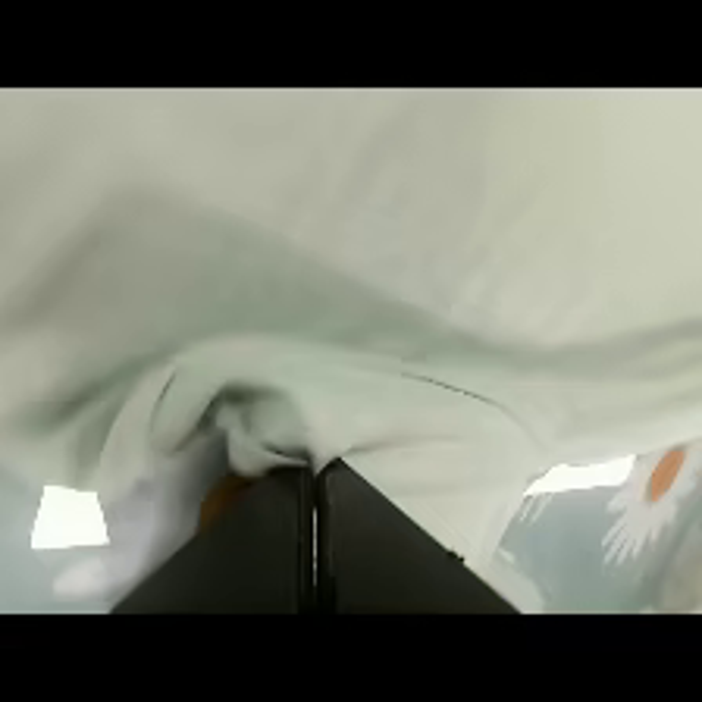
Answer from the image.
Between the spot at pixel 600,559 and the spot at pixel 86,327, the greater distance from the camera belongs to the spot at pixel 600,559.
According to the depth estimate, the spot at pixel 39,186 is 16.0 cm from the camera.
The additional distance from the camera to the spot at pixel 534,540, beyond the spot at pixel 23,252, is 21.4 cm.
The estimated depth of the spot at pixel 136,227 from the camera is 17.6 cm.
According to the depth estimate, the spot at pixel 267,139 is 18.7 cm from the camera.
